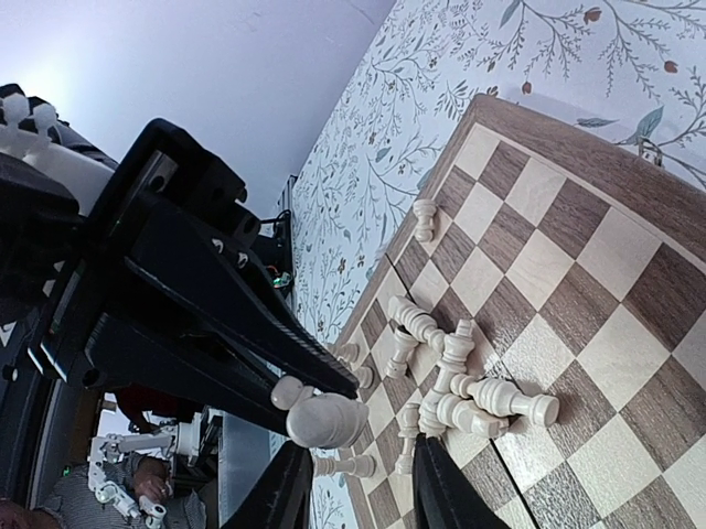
The pawn located at 327,419 sits 0.014 meters from the gripper's fingertips.
